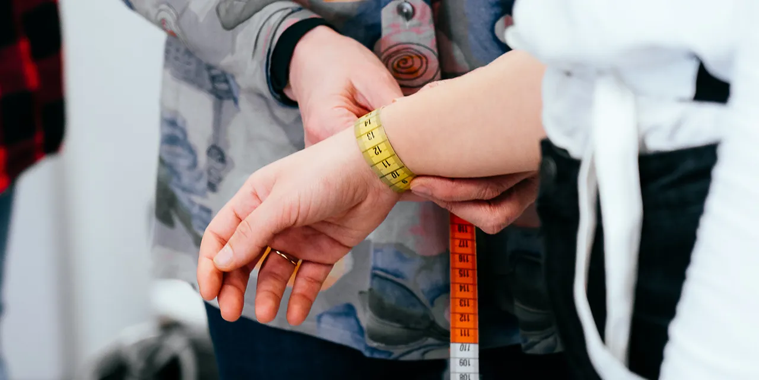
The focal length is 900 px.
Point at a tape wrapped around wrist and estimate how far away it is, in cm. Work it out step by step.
Location: (381, 152)
Edge pixels: (361, 116), (404, 190)
Size in pixels = √((404 - 361)² + (190 - 116)²) = 86 px
Physical size ≈ 5.8 cm
Distance from the camera = focal length × physical size / size in pixels = 900 × 5.8 / 86 = 60.7 cm
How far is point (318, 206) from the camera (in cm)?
62.1
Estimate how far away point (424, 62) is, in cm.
68.2
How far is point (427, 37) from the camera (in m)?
0.668
